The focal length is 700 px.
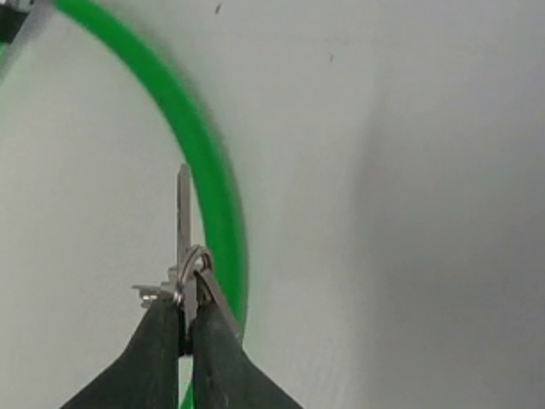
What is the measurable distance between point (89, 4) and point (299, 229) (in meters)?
0.13

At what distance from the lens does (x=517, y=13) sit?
225mm

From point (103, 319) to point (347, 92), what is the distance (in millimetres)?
127

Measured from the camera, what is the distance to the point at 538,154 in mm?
215

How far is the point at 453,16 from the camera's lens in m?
0.23

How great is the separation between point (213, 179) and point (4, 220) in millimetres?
112

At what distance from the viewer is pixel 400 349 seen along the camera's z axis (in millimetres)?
220

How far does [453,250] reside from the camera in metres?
0.22

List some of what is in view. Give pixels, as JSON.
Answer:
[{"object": "small silver key", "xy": [183, 218]}]

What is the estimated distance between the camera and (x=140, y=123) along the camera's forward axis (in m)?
0.28

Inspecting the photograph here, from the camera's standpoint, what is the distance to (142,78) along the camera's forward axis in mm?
267

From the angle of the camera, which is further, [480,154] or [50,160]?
[50,160]

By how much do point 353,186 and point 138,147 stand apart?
90 mm

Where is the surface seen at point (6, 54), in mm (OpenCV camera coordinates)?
(-125, -71, 316)

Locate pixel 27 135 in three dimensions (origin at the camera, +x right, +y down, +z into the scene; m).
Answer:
(-0.110, -0.031, 0.301)

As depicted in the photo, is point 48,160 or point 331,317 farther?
point 48,160

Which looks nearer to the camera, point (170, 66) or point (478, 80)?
point (478, 80)

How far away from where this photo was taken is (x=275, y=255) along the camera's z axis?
0.24 m
